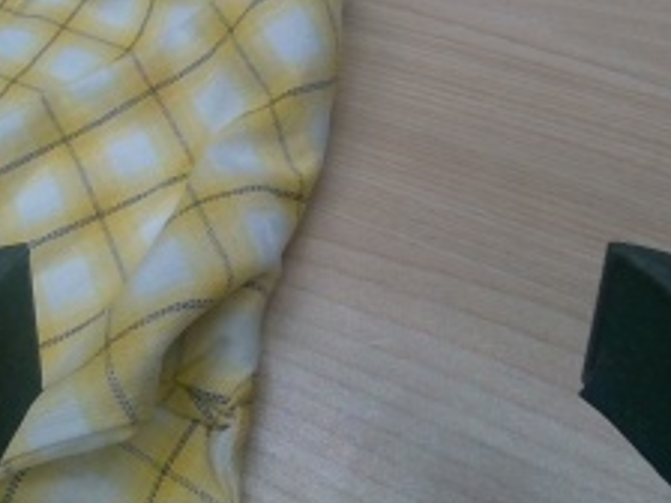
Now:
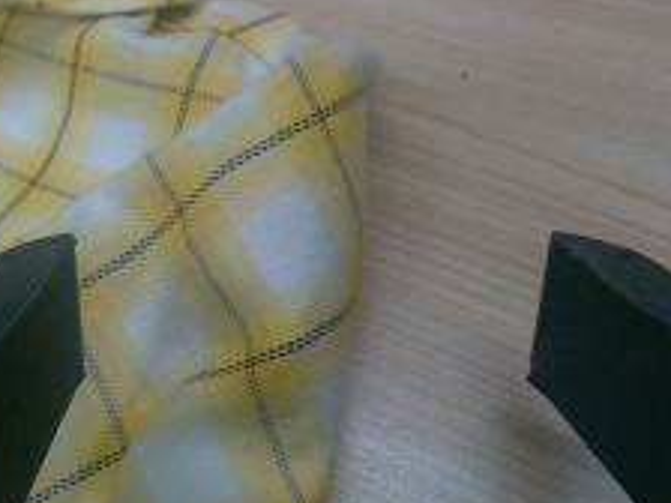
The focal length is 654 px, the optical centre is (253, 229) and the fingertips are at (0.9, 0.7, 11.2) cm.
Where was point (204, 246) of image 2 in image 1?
[244, 47]
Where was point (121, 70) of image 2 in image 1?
out of view
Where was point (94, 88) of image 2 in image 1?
out of view
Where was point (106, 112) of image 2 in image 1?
[176, 4]
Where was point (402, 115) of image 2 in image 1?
[371, 5]
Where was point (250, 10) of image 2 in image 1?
out of view
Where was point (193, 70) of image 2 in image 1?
out of view
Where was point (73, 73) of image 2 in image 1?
out of view
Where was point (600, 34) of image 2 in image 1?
out of view
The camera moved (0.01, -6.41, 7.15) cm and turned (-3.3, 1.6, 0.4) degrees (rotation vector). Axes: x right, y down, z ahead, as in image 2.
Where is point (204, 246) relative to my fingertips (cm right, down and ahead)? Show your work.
Match in image 1: (244, 47)
Lens distortion: small
Without the rotation = (244, 47) rotated by (3.3, -1.6, -0.4) degrees = (224, 6)
Disparity in y = 6 - 246 = -240 px
Pixels from centre = 6 - 229 = -223 px
Depth = (focal length × move down - pixels from centre × move ahead) / disparity = (654 × (-6.41) - (-223) × 7.15) / (-240) = (-4192.14 - (-1594.45)) / (-240) = -2597.69 / (-240) = 10.8 cm
Right of the camera = (x - centre x) × depth / focal length = (204 - 253) × 10.8 / 654 = -0.8 cm
Down from the camera = (y - centre y) × depth / focal length = (246 - 229) × 10.8 / 654 = 0.3 cm
Offset = (right, down, depth) - fingertips = (-0.8, 0.3, 10.8) - (0.9, 0.7, 11.2) = (-1.7, -0.4, -0.4) cm
Is that point where the fingertips would close? yes
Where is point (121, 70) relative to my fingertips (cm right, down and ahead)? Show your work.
Match in image 1: out of view, so can't triangulate
Depth ≈ 14.5 cm
Right of the camera = (x - centre x) × depth / focal length = (121 - 253) × 14.5 / 654 = -2.9 cm
Down from the camera = (y - centre y) × depth / focal length = (70 - 229) × 14.5 / 654 = -3.5 cm
Offset = (right, down, depth) - fingertips = (-2.9, -3.5, 14.5) - (0.9, 0.7, 11.2) = (-3.8, -4.2, 3.3) cm
Is that point where the fingertips would close? no
